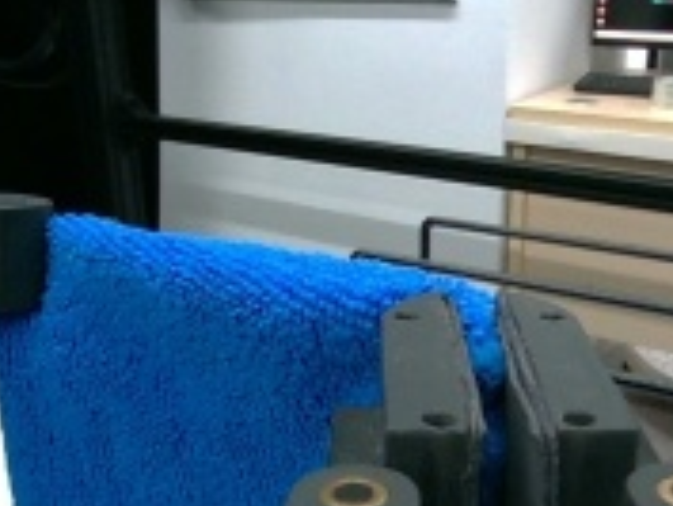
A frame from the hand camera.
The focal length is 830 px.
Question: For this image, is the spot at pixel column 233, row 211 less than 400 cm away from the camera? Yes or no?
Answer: Yes.

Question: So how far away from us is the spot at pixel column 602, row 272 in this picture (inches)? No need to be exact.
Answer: Around 59 in.

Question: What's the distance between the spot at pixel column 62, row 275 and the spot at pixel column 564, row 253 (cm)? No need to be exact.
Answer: Around 143 cm.

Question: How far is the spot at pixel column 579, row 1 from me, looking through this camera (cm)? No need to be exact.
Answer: Around 171 cm.

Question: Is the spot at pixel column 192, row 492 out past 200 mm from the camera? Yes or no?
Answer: No.

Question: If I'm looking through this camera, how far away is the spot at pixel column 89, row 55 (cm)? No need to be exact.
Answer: Around 161 cm.

